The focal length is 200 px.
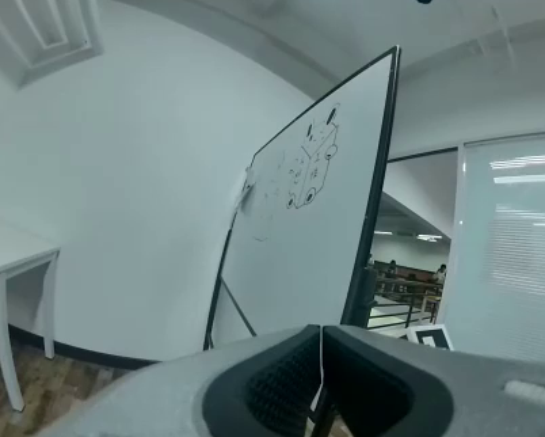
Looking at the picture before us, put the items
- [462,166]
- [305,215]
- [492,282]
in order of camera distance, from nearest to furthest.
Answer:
[305,215], [492,282], [462,166]

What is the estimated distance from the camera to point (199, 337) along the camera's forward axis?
1397 mm

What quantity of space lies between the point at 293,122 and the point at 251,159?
2.207 feet

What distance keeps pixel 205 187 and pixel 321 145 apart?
1.032 metres

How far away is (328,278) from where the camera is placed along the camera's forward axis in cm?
37.0

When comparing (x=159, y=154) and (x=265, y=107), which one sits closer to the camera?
(x=159, y=154)

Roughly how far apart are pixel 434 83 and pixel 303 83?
1621mm

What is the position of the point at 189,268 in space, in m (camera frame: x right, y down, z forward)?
(-0.574, 0.329, 1.373)

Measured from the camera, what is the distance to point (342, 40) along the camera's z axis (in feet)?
5.991

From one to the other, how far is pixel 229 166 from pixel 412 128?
6.602ft

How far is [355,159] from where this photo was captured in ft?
1.311

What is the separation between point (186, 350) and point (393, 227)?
2.704m

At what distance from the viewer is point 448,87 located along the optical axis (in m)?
1.539

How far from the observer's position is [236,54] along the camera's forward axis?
146.4cm

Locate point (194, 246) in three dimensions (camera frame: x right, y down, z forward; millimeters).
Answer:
(-531, 183, 1387)

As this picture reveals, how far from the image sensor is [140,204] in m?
1.252

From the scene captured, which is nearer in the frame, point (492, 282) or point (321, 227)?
point (321, 227)

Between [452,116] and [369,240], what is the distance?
2286 mm

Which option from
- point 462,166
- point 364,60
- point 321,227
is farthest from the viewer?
point 364,60

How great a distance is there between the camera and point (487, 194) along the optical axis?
1051 millimetres

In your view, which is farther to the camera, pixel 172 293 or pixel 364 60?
pixel 364 60

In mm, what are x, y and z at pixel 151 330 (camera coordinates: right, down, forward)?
(-877, 753, 1271)

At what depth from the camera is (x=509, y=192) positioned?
0.902 meters
